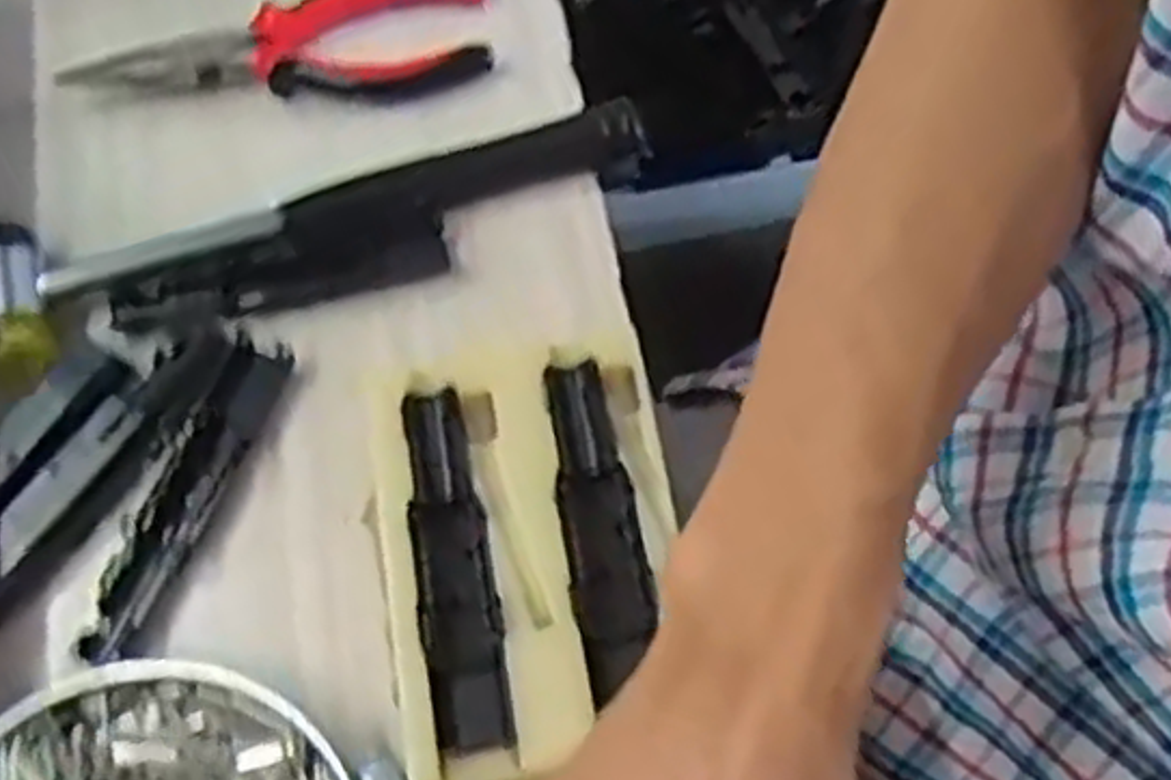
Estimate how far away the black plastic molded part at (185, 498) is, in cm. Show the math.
Opposite edges: (271, 346), (89, 666)
True size ≈ 12.1 cm
Size in pixels = √((271 - 89)² + (666 - 346)²) = 368 px
Focal length ≈ 1280 px
Distance from the camera = focal length × true size / size in pixels = 1280 × 12.1 / 368 = 42.1 cm
